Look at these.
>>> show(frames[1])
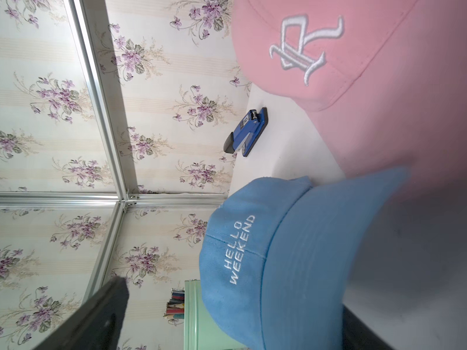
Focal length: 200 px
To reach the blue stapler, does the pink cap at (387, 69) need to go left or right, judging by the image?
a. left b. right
a
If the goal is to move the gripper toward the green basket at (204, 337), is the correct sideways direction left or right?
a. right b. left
b
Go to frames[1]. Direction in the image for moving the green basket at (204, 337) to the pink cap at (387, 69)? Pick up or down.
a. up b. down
a
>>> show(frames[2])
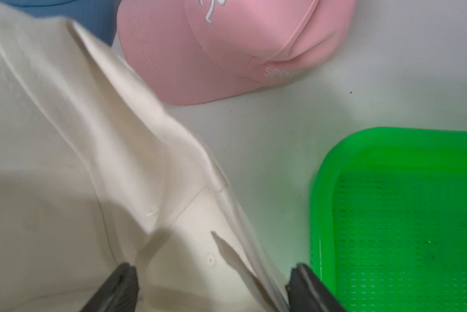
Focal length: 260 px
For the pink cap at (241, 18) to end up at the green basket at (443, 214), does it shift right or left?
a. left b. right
b
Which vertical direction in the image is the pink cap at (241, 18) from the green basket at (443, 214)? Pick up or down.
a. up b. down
a
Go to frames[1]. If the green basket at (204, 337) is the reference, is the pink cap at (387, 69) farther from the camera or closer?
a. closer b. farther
a
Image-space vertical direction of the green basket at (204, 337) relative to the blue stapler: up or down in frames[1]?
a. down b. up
a
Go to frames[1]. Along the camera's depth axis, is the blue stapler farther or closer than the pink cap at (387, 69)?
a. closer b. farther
b
